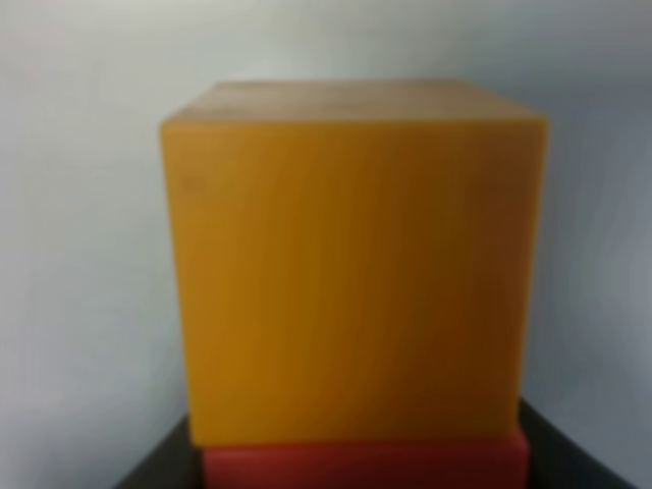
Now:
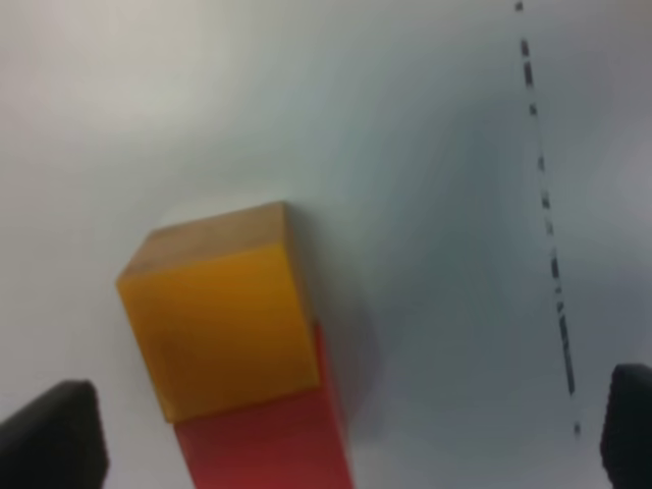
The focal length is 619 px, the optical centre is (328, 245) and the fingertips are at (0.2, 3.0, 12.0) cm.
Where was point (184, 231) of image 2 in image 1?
[290, 90]
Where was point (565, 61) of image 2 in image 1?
out of view
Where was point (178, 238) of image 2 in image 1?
[282, 95]
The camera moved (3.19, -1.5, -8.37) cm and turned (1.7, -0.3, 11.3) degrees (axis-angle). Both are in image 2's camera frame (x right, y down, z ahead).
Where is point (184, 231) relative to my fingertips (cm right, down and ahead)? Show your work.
Same point in image 1: (290, 90)
Lens distortion: small
With the camera's turn undone = (290, 90) rotated by (-1.7, 0.3, -11.3) degrees = (266, 119)
Shift in y = 119 - 231 = -112 px
Pixels from centre = 119 - 245 = -126 px
Depth = (focal length × move down - pixels from centre × move ahead) / shift = (619 × (-1.5) - (-126) × (-8.37)) / (-112) = (-928.5 - 1054.62) / (-112) = -1983.12 / (-112) = 17.7 cm
Right of the camera = (x - centre x) × depth / focal length = (184 - 328) × 17.7 / 619 = -4.1 cm
Down from the camera = (y - centre y) × depth / focal length = (231 - 245) × 17.7 / 619 = -0.4 cm
From the fingertips = (right, down, depth) - fingertips = (-4.1, -0.4, 17.7) - (0.2, 3.0, 12.0) = (-4.3, -3.4, 5.7) cm
Between the fingers? no
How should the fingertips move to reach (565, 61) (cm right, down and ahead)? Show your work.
Same point in image 1: out of view, so can't triangulate
Depth ≈ 18.2 cm
Right of the camera = (x - centre x) × depth / focal length = (565 - 328) × 18.2 / 619 = 7.0 cm
Down from the camera = (y - centre y) × depth / focal length = (61 - 245) × 18.2 / 619 = -5.4 cm
From the fingertips = (right, down, depth) - fingertips = (7.0, -5.4, 18.2) - (0.2, 3.0, 12.0) = (6.8, -8.4, 6.2) cm
Between the fingers? no
